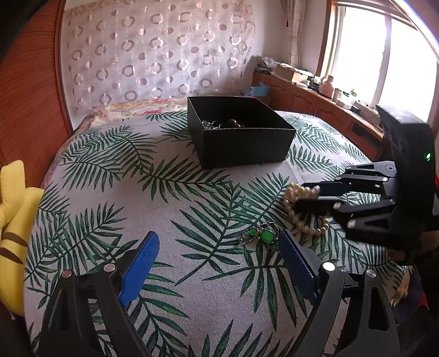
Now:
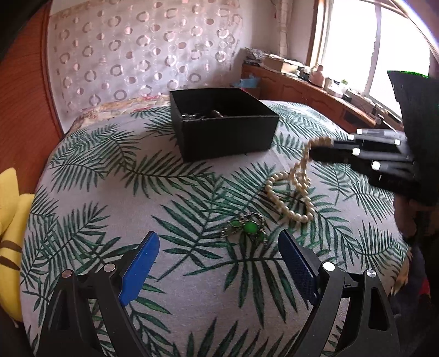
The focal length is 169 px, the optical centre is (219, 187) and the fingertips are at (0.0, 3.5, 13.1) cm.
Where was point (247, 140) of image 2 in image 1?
[263, 151]
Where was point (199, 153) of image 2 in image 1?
[216, 161]
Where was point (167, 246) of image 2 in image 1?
[185, 251]
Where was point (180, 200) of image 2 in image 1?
[199, 206]
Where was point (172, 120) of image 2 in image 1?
[189, 126]
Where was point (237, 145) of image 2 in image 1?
[253, 155]
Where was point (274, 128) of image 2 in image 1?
[290, 141]
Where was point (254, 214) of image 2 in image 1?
[270, 223]
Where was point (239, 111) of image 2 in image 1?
[255, 121]
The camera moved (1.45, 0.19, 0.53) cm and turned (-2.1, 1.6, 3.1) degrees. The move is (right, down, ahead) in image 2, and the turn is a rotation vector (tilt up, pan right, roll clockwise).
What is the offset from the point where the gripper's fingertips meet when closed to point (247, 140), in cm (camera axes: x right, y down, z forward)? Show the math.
In image 1: (263, 151)
Lens distortion: small
Corrected for the turn = (263, 151) rotated by (2.1, -1.6, -3.1) degrees = (256, 143)
Shift in x = 256 - 247 = 9 px, too small to triangulate
Estimated depth: about 20.9 cm
Right of the camera: about 3.5 cm
Down from the camera: about -6.0 cm
Offset = (right, down, depth) - fingertips = (3.5, -6.0, 20.9) - (0.0, 3.5, 13.1) = (3.5, -9.5, 7.8) cm
Would closing now pinch that exact spot? no
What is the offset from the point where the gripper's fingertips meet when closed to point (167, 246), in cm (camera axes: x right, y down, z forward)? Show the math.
In image 1: (185, 251)
Lens distortion: too large to triangulate
Estimated depth: about 13.2 cm
Right of the camera: about -4.4 cm
Down from the camera: about 5.0 cm
Offset = (right, down, depth) - fingertips = (-4.4, 5.0, 13.2) - (0.0, 3.5, 13.1) = (-4.4, 1.5, 0.1) cm
Would closing now pinch that exact spot? maybe
